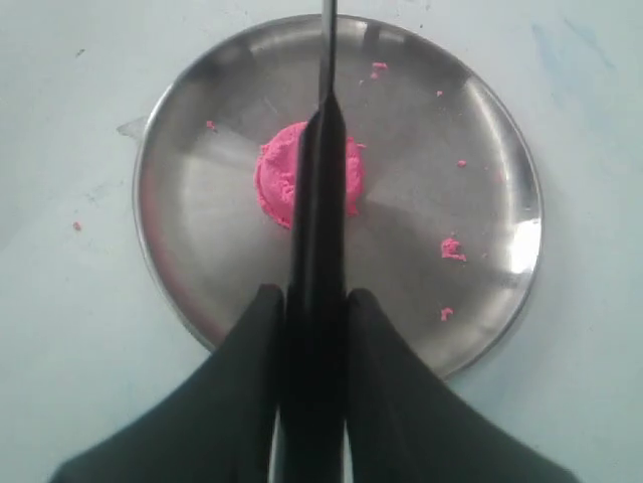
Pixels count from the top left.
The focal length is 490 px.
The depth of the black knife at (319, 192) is 4.8 inches.
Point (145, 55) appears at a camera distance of 14.8 inches.
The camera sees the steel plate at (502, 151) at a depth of 14.1 inches.
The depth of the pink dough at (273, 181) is 12.6 inches.
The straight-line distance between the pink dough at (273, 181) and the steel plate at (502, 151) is 6.6 inches.
